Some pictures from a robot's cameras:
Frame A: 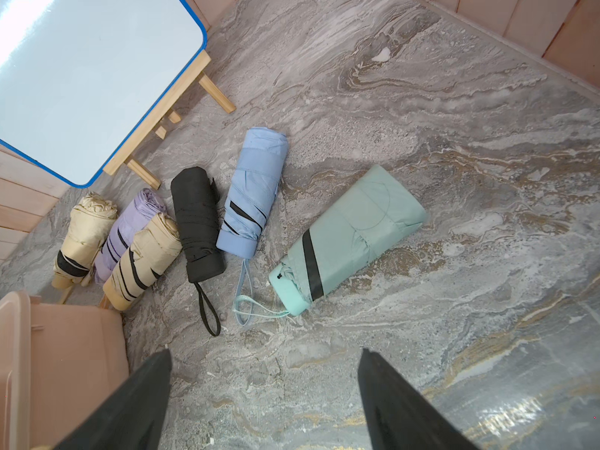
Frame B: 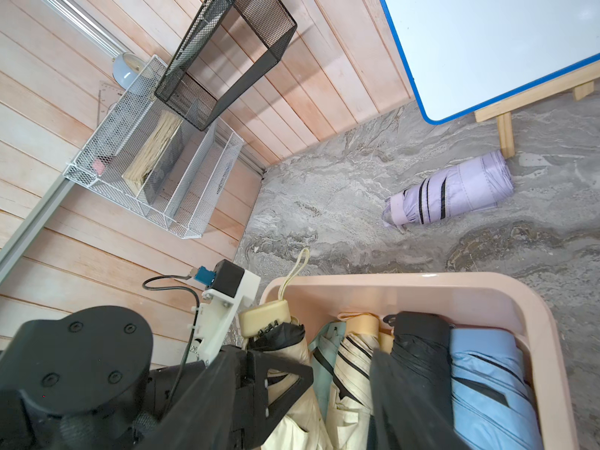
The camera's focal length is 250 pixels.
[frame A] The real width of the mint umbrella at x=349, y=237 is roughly 6.4 centimeters.
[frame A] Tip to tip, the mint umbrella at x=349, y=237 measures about 16.3 centimeters.
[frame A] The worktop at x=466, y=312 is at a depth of 22.4 centimeters.
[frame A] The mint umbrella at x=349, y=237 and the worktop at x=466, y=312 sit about 11.8 centimeters from each other.
